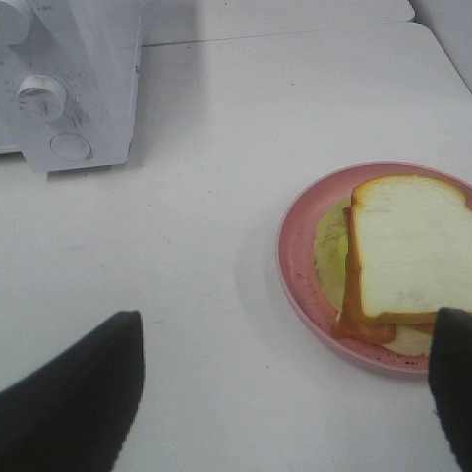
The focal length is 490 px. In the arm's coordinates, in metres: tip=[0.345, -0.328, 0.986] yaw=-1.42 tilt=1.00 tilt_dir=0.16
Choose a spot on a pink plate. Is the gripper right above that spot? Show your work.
Pink plate: pixel (302, 258)
Going straight down, the gripper lands: below the picture
Gap right in the picture ≈ 0.017 m
Gap up in the picture ≈ 0.180 m
Picture right, in the arm's axes = (cos(yaw), sin(yaw)) = (cos(-1.42), sin(-1.42)) = (0.150, -0.989)
Picture up, in the arm's axes = (-sin(yaw), cos(yaw)) = (0.989, 0.150)
Move = gap right × picture right + gap up × picture up = 0.017 × (0.150, -0.989) + 0.180 × (0.989, 0.150) = (0.181, 0.010) m
Target = tip + move = (0.345, -0.328) + (0.181, 0.010) = (0.526, -0.318) m
Distance to move = √(0.181² + 0.010²) = 0.181 m
Lined up (within 0.02 m)? 0.181 ≥ 0.02, so no
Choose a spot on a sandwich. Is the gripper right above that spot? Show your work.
Sandwich: pixel (415, 258)
Going straight down, the gripper lands: below the picture
Gap right in the picture ≈ 0.102 m
Gap up in the picture ≈ 0.152 m
Picture right, in the arm's axes = (cos(yaw), sin(yaw)) = (cos(-1.42), sin(-1.42)) = (0.150, -0.989)
Picture up, in the arm's axes = (-sin(yaw), cos(yaw)) = (0.989, 0.150)
Move = gap right × picture right + gap up × picture up = 0.102 × (0.150, -0.989) + 0.152 × (0.989, 0.150) = (0.166, -0.078) m
Target = tip + move = (0.345, -0.328) + (0.166, -0.078) = (0.511, -0.406) m
Distance to move = √(0.166² + (-0.078)²) = 0.183 m
Lined up (within 0.02 m)? 0.183 ≥ 0.02, so no
